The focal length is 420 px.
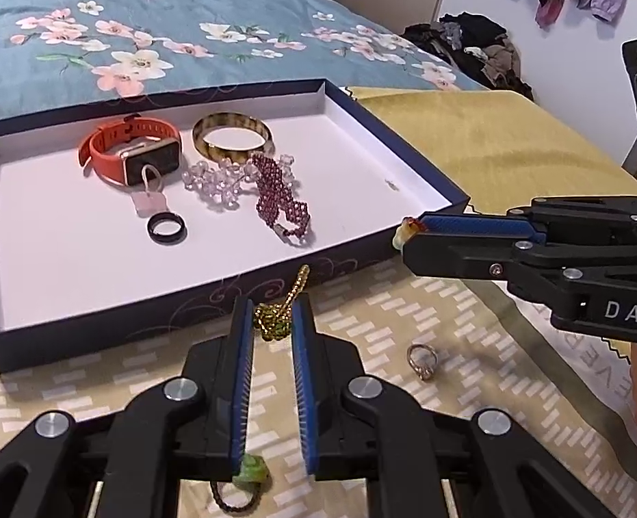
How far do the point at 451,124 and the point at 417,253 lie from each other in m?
0.311

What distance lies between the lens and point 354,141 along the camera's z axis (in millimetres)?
356

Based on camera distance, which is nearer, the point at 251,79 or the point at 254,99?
the point at 254,99

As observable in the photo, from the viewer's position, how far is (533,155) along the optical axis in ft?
1.363

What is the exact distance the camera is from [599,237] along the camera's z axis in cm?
16.3

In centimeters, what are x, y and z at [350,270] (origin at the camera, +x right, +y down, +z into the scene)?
(1.9, 0.7, 24.4)

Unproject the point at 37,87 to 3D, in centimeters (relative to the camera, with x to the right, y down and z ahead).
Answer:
(-34.1, -20.1, 39.9)

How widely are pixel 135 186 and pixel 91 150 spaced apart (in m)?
0.040

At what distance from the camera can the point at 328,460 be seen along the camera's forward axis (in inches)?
2.86

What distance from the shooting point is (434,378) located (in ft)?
0.689

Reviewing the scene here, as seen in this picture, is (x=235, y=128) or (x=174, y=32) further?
(x=174, y=32)

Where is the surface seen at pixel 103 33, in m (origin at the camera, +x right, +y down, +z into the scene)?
(-0.363, -0.378, 0.576)

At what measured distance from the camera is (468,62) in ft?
4.914

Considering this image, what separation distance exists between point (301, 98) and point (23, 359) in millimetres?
311

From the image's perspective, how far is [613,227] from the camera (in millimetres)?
157

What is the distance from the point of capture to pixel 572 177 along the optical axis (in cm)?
41.2

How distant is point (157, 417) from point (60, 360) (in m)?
0.128

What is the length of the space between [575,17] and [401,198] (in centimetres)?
162.3

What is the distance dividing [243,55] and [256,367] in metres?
0.631

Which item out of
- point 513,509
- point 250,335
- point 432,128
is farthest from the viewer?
point 432,128

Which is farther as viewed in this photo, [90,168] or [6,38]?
[6,38]

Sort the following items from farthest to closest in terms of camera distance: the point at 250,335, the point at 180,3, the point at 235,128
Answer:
1. the point at 180,3
2. the point at 235,128
3. the point at 250,335

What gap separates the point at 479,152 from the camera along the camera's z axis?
15.62 inches
